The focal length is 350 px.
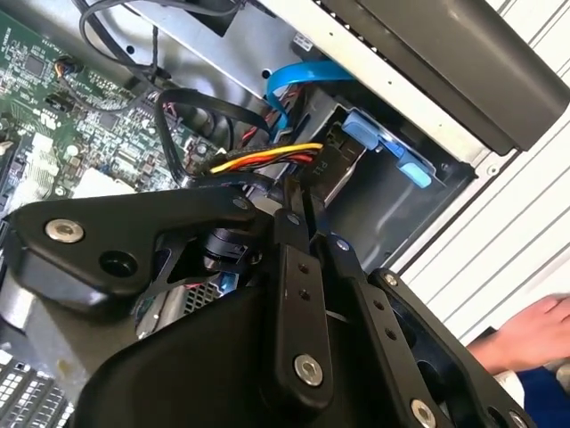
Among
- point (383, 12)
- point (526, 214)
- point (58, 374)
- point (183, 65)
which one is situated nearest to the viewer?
point (58, 374)

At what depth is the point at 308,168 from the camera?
160mm

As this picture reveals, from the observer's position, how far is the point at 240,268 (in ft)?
0.378

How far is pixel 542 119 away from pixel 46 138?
329 mm

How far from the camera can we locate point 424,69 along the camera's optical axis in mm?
129

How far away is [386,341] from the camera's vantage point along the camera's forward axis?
0.081m

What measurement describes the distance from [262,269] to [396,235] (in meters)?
0.108

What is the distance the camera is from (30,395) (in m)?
0.338

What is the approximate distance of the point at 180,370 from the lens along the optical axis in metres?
0.062

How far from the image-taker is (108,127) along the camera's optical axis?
281 mm

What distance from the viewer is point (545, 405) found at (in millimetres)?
603

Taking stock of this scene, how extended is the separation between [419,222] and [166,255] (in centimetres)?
12.7

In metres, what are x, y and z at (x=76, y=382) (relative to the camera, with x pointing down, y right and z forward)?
(0.030, -0.037, 0.062)

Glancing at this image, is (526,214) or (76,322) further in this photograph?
(526,214)

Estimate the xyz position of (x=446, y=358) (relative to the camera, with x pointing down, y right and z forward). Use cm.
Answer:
(3.9, 4.3, 9.3)

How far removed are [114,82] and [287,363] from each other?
27.3cm

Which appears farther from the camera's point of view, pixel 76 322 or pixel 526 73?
pixel 526 73

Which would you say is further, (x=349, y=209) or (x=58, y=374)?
(x=349, y=209)

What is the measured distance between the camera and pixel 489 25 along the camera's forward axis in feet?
0.420

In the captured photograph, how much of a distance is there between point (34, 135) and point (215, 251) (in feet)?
0.851

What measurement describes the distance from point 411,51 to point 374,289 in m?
0.086

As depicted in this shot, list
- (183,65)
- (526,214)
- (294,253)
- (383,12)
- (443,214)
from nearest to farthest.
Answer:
1. (294,253)
2. (383,12)
3. (443,214)
4. (183,65)
5. (526,214)

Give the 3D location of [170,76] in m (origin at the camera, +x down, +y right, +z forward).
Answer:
(-0.105, -0.087, 0.270)
